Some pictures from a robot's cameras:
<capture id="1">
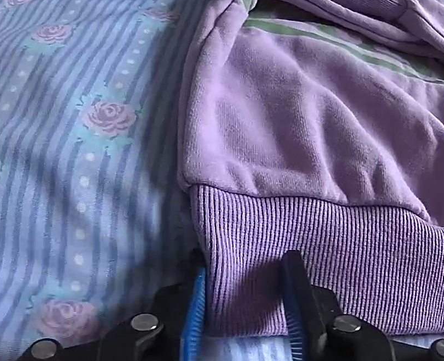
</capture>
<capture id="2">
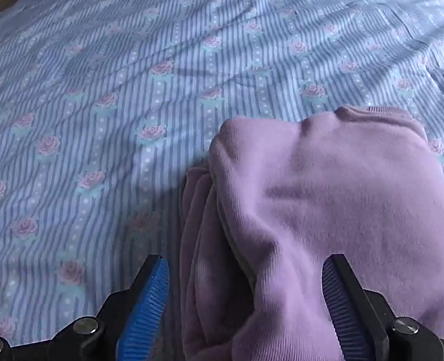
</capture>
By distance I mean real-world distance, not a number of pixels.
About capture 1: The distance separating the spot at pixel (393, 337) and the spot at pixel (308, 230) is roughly 59 millimetres.
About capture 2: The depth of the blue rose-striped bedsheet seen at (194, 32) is 413 millimetres.
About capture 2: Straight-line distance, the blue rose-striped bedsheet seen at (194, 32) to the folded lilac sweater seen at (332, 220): 339 millimetres.
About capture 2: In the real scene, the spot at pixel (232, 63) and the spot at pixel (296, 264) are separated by 254 millimetres, point to point.
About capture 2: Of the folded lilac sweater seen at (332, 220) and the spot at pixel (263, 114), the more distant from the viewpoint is the spot at pixel (263, 114).
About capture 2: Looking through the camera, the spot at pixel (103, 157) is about 282 millimetres away.
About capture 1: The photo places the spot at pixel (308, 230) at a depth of 124 millimetres.
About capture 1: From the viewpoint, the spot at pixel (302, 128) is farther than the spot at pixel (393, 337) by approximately 32 millimetres.
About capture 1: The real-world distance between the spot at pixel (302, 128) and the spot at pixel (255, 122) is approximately 21 millimetres.
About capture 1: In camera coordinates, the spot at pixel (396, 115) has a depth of 164 millimetres.
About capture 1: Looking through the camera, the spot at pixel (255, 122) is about 148 millimetres away.
